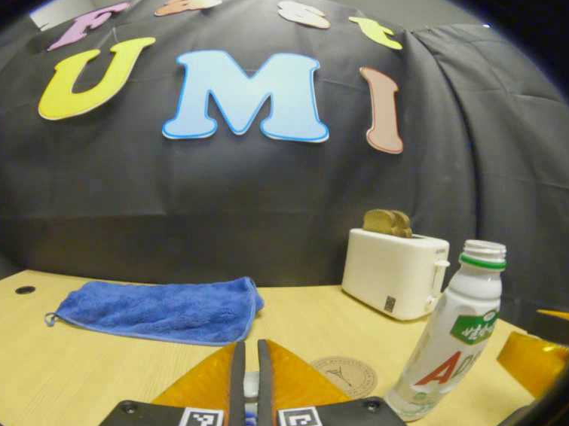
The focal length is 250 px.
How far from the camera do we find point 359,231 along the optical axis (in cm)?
54.0

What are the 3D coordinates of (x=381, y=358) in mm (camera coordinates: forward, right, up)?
(268, 155, -233)

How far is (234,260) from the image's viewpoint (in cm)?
54.6

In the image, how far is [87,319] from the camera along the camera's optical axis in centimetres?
25.0

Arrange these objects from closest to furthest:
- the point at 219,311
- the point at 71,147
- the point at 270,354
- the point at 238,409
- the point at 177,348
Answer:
the point at 238,409, the point at 270,354, the point at 177,348, the point at 219,311, the point at 71,147

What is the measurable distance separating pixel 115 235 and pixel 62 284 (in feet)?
0.727

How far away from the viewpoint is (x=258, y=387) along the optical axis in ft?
0.261

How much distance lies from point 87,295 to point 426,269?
63.1 centimetres

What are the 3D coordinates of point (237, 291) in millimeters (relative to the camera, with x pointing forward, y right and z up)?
(433, -88, -173)

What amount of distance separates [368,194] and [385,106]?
1.107ft

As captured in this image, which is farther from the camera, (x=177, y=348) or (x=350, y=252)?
(x=350, y=252)

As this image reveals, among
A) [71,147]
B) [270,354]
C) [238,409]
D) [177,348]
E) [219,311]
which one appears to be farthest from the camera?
[71,147]

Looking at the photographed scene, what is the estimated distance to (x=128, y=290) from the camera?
1.193ft

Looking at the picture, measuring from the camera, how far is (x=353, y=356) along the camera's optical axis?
280mm

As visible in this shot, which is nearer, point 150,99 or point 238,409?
point 238,409

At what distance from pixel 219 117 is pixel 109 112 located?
30.4 centimetres

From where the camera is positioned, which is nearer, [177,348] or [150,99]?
[177,348]

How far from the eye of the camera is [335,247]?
23.87 inches

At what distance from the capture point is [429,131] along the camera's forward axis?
652mm

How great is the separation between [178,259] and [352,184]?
1.602 ft

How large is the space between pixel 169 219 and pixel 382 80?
0.809m

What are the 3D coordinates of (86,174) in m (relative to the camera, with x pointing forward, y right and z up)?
(0.438, -0.484, 0.127)

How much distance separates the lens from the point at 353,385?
205 mm
